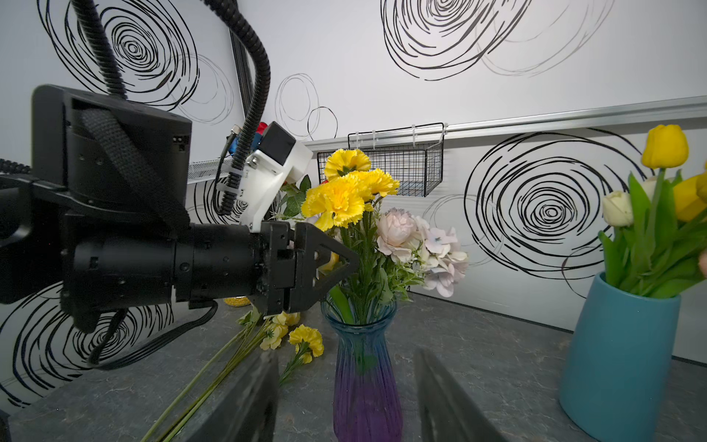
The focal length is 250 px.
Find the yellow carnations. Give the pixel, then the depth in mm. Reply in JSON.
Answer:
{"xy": [344, 195], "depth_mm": 240}

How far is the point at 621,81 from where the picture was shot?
0.430 meters

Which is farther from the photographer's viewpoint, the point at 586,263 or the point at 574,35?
the point at 586,263

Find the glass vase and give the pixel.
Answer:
(366, 383)

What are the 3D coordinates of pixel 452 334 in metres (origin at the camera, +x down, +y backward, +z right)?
(0.243, -0.562, 0.244)

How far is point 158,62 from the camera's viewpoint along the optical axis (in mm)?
680

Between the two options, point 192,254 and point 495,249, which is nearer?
point 192,254

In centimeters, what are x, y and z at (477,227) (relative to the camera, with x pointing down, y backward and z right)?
(1.9, -62.6, 33.4)

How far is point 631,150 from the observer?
44.7 centimetres

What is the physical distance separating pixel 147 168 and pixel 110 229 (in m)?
0.050

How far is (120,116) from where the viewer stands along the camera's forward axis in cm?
12.6

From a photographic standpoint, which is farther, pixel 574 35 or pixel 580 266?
pixel 580 266

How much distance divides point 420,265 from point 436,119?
0.446m

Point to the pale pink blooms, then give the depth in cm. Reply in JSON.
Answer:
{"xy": [398, 230], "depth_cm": 28.4}

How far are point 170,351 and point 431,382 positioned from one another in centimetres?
72.4

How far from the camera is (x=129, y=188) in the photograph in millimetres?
138

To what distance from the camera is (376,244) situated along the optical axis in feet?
0.976

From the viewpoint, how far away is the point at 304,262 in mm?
195

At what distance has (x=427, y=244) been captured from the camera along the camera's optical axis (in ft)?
0.916

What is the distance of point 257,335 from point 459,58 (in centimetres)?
75.4
